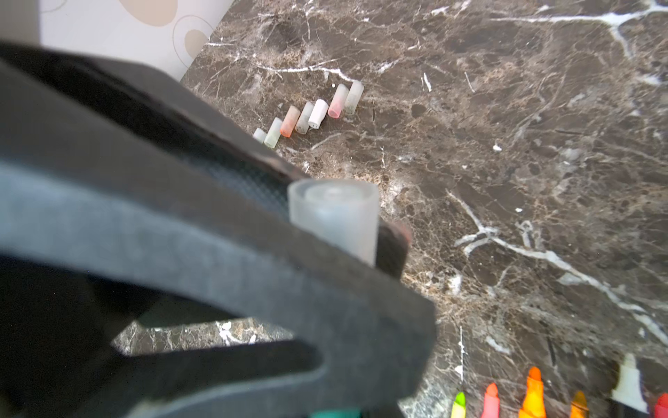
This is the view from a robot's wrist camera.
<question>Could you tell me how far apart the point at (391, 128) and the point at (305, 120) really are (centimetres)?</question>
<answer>11.0</answer>
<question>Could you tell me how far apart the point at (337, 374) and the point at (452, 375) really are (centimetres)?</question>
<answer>19.4</answer>
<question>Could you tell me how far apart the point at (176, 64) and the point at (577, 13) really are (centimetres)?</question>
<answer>66.2</answer>
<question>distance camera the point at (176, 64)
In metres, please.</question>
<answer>0.516</answer>
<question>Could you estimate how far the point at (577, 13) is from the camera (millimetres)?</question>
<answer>225</answer>
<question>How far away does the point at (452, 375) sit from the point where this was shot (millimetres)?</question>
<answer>176</answer>
